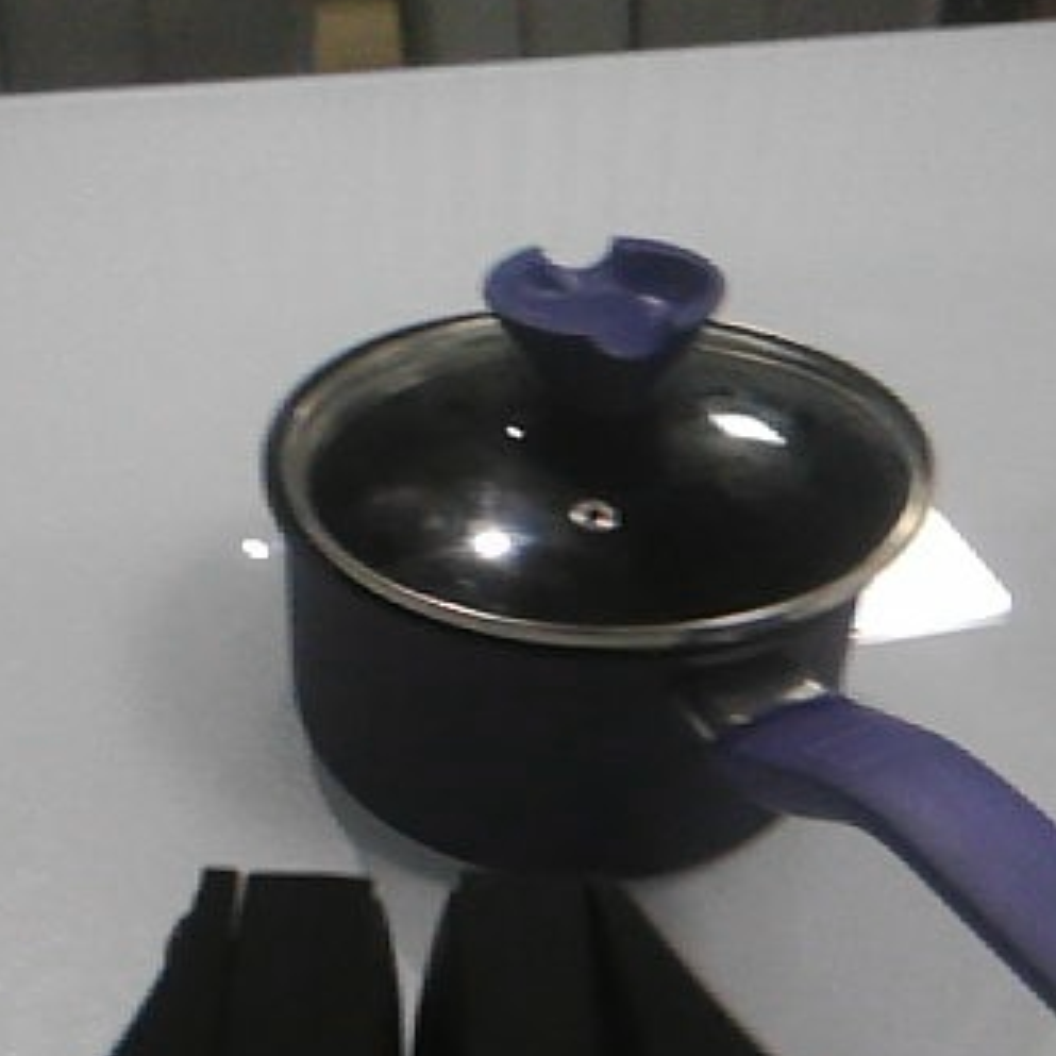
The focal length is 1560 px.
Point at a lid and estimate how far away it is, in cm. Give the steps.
Pixel: (569, 470)
Opposite edges: (269, 443), (923, 443)
Apparent span = 923 - 269 = 654 px
Actual span ≈ 17.7 cm
Distance from the camera = focal length * actual span / apparent span = 1560 * 17.7 / 654 = 42.2 cm
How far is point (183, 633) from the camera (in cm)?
49.4
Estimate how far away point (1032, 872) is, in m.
0.293
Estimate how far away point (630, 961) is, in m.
0.102
